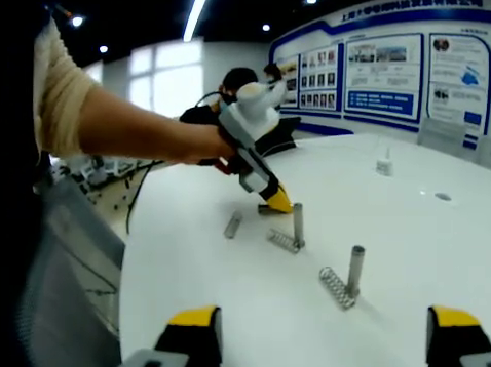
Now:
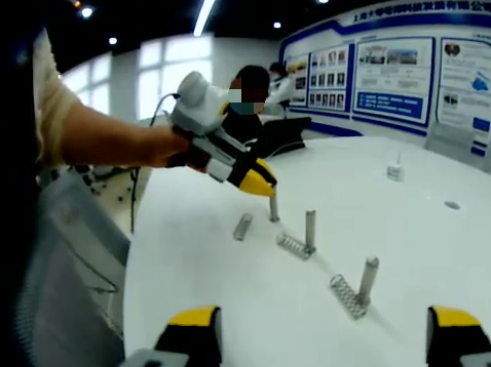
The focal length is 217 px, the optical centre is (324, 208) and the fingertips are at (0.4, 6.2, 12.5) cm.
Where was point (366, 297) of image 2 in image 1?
[355, 287]
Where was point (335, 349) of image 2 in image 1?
[325, 339]
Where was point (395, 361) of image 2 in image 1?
[388, 351]
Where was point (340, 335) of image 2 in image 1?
[331, 328]
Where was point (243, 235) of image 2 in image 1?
[234, 233]
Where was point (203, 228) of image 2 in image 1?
[196, 226]
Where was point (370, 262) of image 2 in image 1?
[355, 251]
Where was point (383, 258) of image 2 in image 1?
[370, 249]
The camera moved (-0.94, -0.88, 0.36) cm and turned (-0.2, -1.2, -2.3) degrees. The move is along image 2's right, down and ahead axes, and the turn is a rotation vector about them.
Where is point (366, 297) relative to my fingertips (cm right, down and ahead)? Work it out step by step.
In image 1: (355, 287)
Lens distortion: too large to triangulate
Depth ≈ 19.5 cm
Right of the camera ≈ 4.0 cm
Down from the camera ≈ 8.7 cm
From the fingertips = (right, down, depth) − fingertips = (4.0, 8.7, 19.5) − (0.4, 6.2, 12.5) = (3.6, 2.5, 7.0) cm
Would closing now pinch that exact spot? no
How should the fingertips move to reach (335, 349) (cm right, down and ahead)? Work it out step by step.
In image 1: (325, 339)
Lens distortion: too large to triangulate
Depth ≈ 15.6 cm
Right of the camera ≈ 0.9 cm
Down from the camera ≈ 12.0 cm
From the fingertips = (right, down, depth) − fingertips = (0.9, 12.0, 15.6) − (0.4, 6.2, 12.5) = (0.5, 5.8, 3.1) cm
Would closing now pinch that exact spot? no
